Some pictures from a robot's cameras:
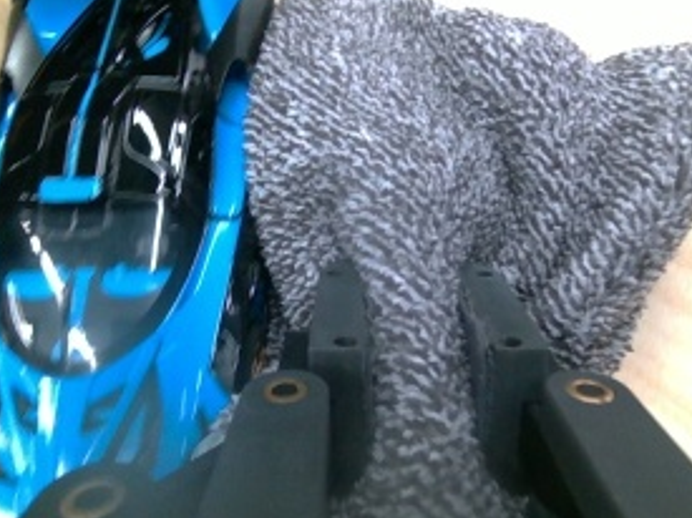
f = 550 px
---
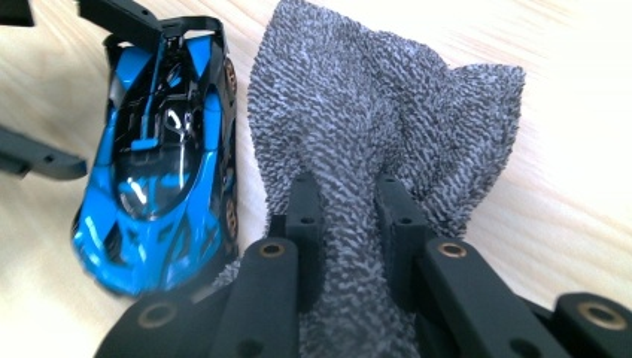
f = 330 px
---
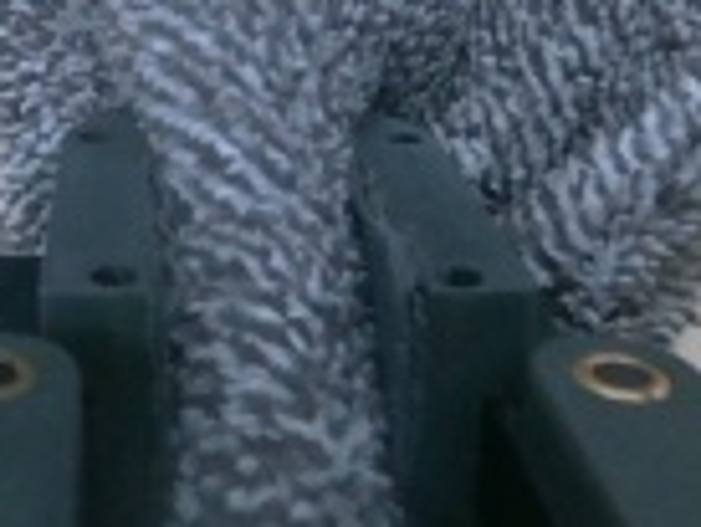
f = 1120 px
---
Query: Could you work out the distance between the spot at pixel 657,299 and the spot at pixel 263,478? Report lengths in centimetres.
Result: approx 4.1cm
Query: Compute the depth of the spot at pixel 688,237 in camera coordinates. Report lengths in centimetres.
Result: The spot at pixel 688,237 sits about 9.7cm away.
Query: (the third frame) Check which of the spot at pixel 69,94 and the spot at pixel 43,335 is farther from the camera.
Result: I'd go with the spot at pixel 69,94.
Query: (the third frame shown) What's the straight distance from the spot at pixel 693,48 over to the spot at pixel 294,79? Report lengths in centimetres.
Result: approx 3.3cm
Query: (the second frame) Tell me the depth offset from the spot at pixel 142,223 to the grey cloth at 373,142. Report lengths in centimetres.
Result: My estimate is -4.7cm.
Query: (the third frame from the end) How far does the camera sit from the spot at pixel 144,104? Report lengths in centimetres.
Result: About 11.3cm.
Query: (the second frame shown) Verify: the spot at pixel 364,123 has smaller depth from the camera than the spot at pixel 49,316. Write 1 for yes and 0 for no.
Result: 1
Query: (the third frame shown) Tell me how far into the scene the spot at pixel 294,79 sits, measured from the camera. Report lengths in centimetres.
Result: About 8.5cm from the camera.
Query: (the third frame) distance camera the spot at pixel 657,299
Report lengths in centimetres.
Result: Roughly 9.9cm from the viewpoint.
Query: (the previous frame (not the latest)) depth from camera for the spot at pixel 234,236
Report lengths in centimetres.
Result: Maybe 15.1cm.
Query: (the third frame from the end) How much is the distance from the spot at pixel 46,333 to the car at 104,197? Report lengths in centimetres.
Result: I'd say 2.7cm.
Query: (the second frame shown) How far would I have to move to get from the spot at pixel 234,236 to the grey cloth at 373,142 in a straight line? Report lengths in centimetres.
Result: I'd say 8.8cm.
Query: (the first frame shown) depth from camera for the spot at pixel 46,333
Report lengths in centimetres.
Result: Close to 10.2cm.
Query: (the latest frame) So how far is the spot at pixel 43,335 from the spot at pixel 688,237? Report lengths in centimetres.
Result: The distance is about 5.5cm.
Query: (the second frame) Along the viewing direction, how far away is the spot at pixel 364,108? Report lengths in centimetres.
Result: Maybe 9.6cm.
